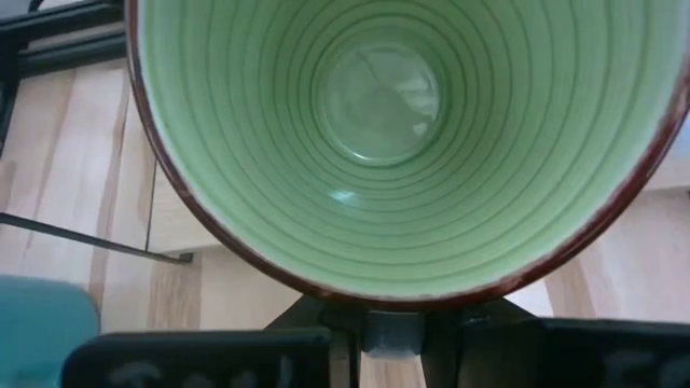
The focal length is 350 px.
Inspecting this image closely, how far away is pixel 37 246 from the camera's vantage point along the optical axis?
0.32 m

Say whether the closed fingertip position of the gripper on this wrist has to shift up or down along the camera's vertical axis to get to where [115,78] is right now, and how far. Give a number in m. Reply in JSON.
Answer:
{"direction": "up", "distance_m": 0.146}

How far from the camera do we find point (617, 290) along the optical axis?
9.39 inches

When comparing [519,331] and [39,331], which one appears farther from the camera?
[39,331]

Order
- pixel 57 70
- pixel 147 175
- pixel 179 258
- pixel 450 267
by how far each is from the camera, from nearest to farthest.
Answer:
pixel 450 267, pixel 179 258, pixel 147 175, pixel 57 70

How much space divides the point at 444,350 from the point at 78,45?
48.3 cm

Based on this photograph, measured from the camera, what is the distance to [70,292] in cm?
28.0

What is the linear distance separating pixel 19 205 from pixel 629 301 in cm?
52.7

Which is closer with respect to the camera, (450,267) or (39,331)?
(450,267)

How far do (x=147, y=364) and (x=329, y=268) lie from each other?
40 mm

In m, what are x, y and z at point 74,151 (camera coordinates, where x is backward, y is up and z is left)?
(-0.352, 0.045, 0.275)

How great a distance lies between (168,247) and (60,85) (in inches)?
11.12

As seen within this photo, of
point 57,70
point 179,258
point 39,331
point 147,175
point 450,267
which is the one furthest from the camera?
point 57,70

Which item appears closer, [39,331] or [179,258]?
[39,331]

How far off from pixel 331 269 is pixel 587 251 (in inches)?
9.91

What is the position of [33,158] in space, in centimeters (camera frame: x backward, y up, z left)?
(-35.7, 3.8, 32.1)

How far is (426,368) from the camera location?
0.287 ft

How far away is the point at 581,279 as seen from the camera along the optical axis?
0.24 meters

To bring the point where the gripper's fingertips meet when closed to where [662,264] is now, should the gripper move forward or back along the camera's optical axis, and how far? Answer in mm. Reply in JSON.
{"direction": "forward", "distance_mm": 130}

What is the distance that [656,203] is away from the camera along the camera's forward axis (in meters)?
0.25

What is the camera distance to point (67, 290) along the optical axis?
0.28m

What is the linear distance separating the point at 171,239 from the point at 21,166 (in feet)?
0.79

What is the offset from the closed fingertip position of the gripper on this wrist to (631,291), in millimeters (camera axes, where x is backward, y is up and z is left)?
(-128, -47, -184)

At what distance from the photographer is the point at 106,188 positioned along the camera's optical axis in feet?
1.09

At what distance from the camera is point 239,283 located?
0.28 m

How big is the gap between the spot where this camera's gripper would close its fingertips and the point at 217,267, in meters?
0.22

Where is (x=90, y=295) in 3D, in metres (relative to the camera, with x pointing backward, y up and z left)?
(-0.297, -0.086, 0.219)
